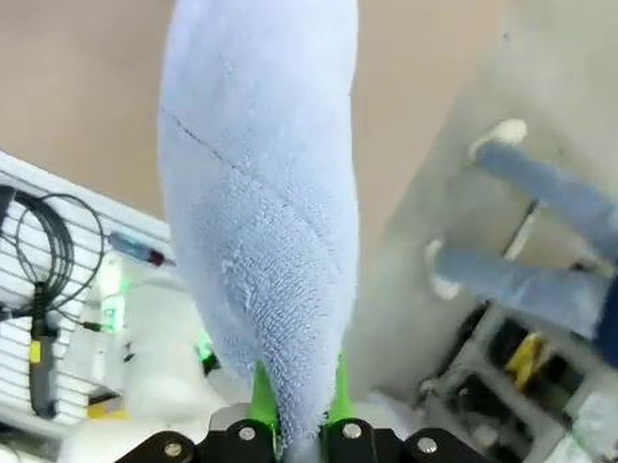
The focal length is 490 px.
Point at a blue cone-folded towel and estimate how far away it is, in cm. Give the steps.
Position in the image: (258, 67)
Endpoints: (166, 204), (356, 203)
Span in pixels = √((356 − 166)² + (204 − 203)²) = 190 px
Physical span ≈ 6.6 cm
Depth = focal length × physical span ÷ span in pixels = 490 × 6.6 ÷ 190 = 17.0 cm
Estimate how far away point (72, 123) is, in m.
0.498
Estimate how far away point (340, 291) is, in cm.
14.4
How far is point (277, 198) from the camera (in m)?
0.147
